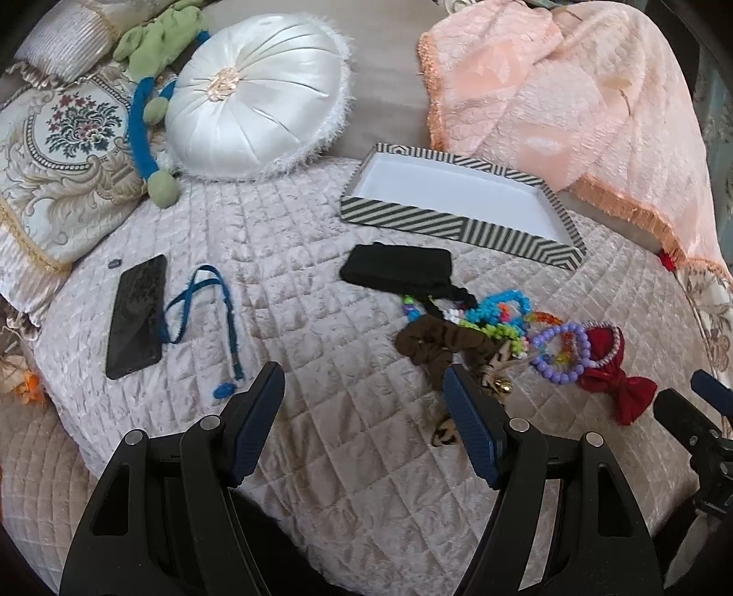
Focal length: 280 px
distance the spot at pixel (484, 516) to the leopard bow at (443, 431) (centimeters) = 7.6
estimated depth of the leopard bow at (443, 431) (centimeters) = 15.8
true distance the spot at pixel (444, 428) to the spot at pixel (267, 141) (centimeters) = 44.5
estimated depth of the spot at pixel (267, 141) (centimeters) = 37.8
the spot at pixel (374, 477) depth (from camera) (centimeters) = 15.9
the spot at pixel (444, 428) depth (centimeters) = 15.8
